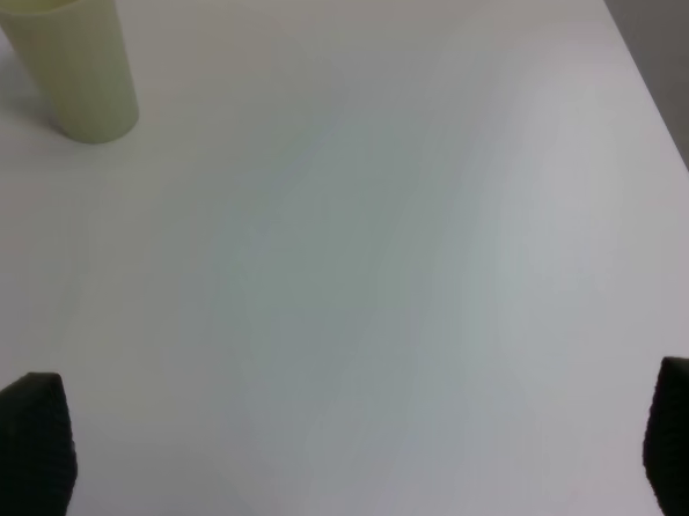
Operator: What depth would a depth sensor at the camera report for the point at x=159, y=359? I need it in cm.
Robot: 34.3
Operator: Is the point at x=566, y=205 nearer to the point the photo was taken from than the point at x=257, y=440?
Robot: no
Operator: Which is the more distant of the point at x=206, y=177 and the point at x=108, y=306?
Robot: point at x=206, y=177
